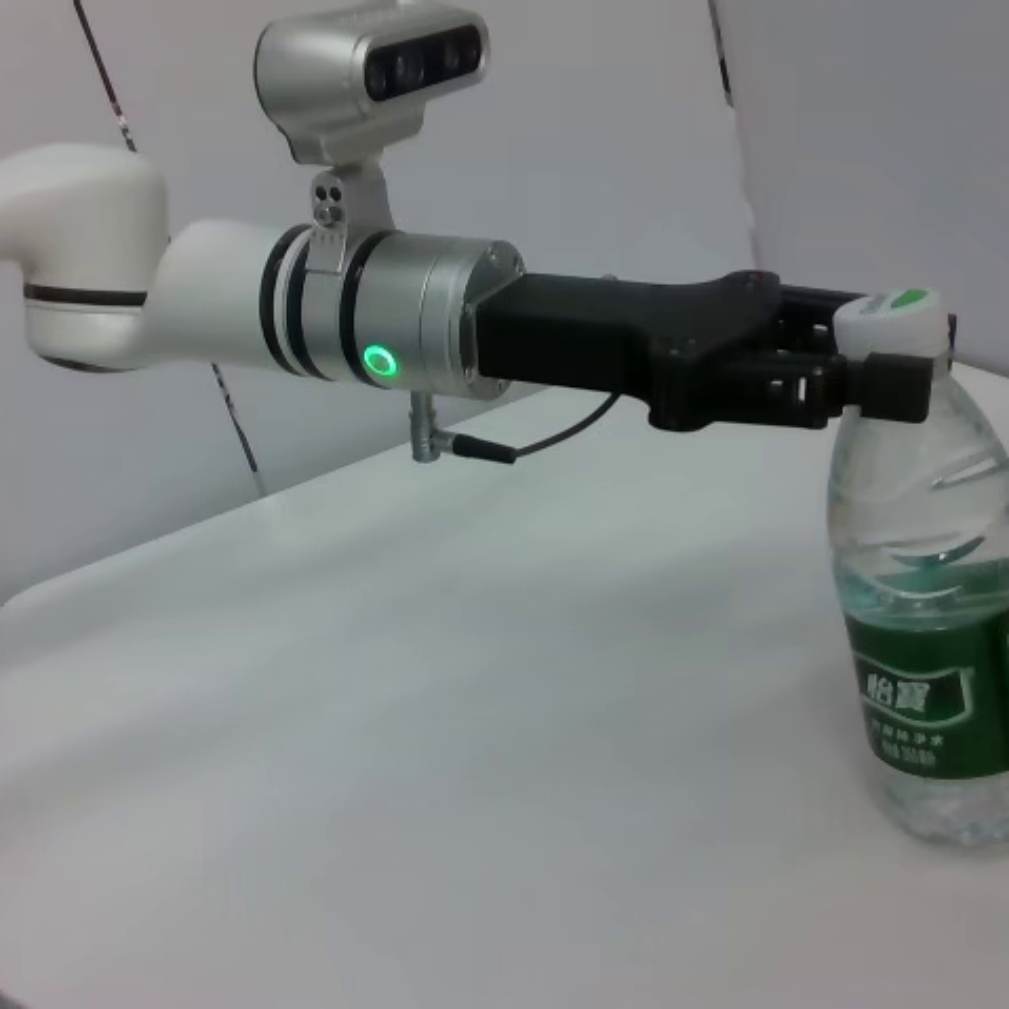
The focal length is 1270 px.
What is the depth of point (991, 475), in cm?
38.4
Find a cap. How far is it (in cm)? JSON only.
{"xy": [906, 321], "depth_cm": 36.9}
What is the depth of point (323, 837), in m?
0.528
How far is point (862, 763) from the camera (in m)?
0.478
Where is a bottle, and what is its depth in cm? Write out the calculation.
Position in the image: (934, 569)
Endpoints: (892, 294), (975, 846)
Apparent size = √((975 - 892)² + (846 - 294)²) = 558 px
Actual size ≈ 18.1 cm
Depth = focal length · actual size / apparent size = 1270 · 18.1 / 558 = 41.2 cm
